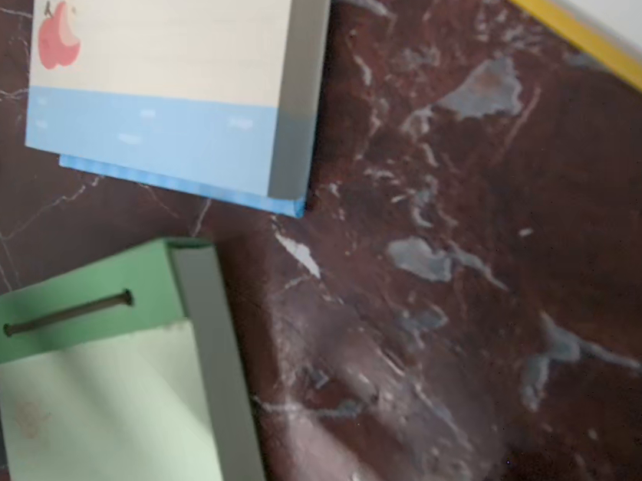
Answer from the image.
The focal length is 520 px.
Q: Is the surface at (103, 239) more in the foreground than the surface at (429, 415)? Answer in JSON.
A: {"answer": false}
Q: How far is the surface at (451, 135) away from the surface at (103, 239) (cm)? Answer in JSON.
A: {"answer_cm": 10.5}
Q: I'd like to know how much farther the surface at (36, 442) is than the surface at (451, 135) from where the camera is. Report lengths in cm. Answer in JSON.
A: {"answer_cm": 4.5}
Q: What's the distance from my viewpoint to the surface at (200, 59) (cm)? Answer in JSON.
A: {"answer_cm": 11.0}
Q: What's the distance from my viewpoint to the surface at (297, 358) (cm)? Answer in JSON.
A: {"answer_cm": 12.2}
